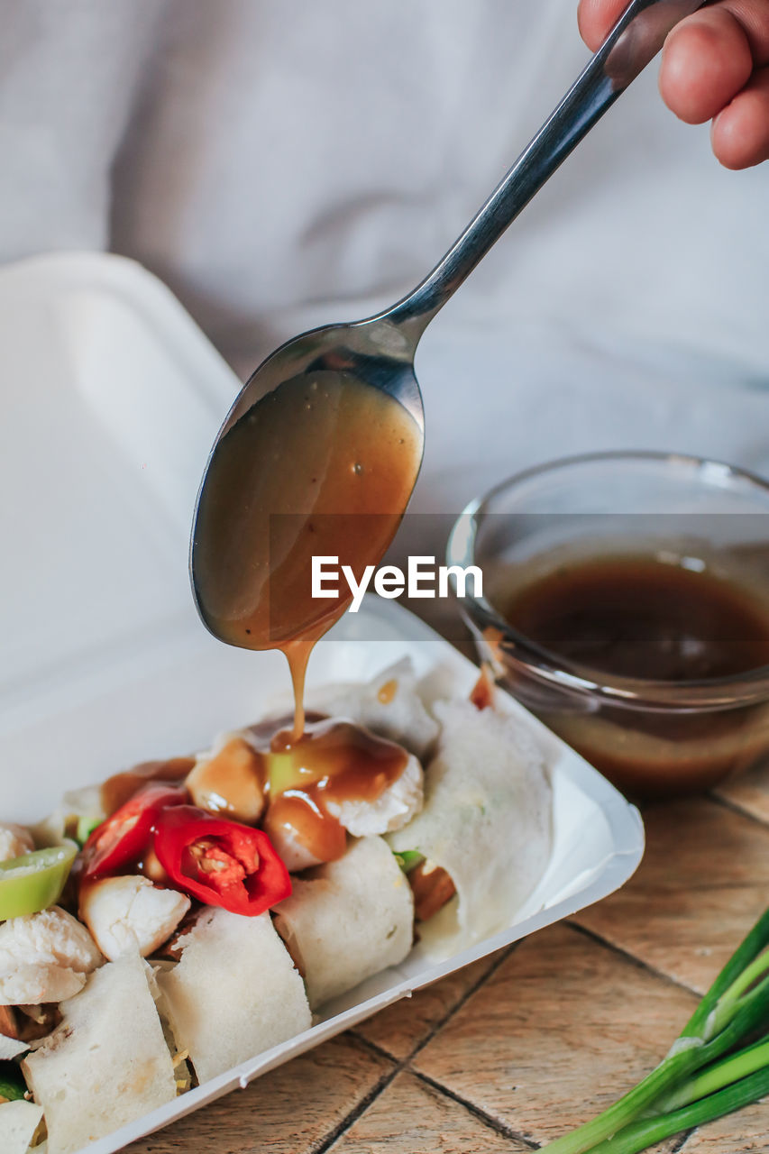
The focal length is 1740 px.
- max dimension of the red chili pepper near <219, 861> (cm): 2.8
- width of the food wrap near <481, 823> in scene (cm): 3.4
- the food wrap near <481, 823> depth value (cm): 35.4
